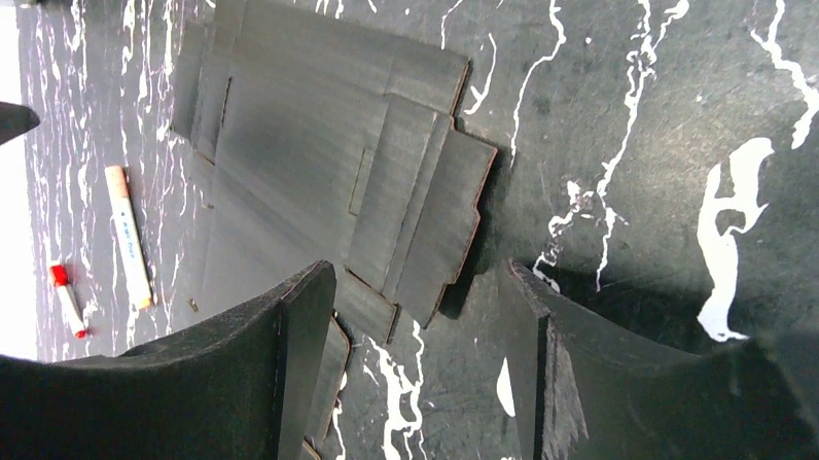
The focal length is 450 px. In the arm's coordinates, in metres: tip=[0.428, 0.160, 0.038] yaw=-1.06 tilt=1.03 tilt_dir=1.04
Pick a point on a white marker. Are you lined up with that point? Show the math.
White marker: at (128, 236)
Where the gripper would land if lowered vertically: (450, 263)
Offset right in the image ≈ -0.321 m
Offset up in the image ≈ -0.005 m (measured in the arm's xy plane; from this camera angle, the point appears above the landing spot)
Image right, in the arm's axes = (cos(yaw), sin(yaw)) = (cos(-1.06), sin(-1.06)) = (0.489, -0.872)
Image up, in the arm's axes = (-sin(yaw), cos(yaw)) = (0.872, 0.489)
Move = offset right · image right + offset up · image up = -0.321 · (0.489, -0.872) + (-0.005) · (0.872, 0.489) = (-0.161, 0.277) m
New position = tip + move = (0.428, 0.160) + (-0.161, 0.277) = (0.267, 0.437) m
Length of the move = √((-0.161)² + 0.277²) = 0.320 m
Lined up (within 0.02 m)? 0.320 ≥ 0.02, so no
